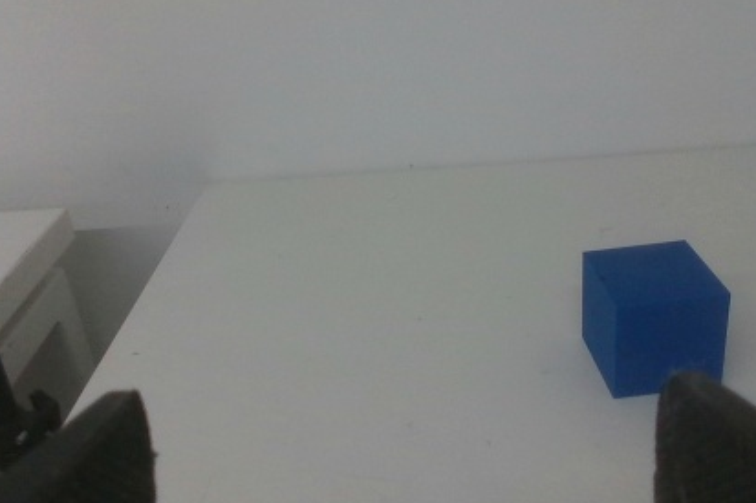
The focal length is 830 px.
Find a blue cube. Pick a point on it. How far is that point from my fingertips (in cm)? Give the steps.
Where the fingertips would meet: pixel (411, 446), depth: about 11.9 cm
Blue cube: pixel (656, 317), depth: about 36.4 cm
Forward = object depth - fingertip depth = 36.4 - 11.9 = 24.5 cm
Right of the fingertips: about 11.5 cm
Down from the fingertips: about 0.7 cm
Straight-line distance = sqrt(forward^2 + right^2 + down^2) = sqrt(24.5^2 + 11.5^2 + 0.7^2) = 27.1 cm
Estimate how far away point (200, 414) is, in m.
0.41
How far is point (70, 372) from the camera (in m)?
0.66
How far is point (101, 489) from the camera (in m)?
0.10
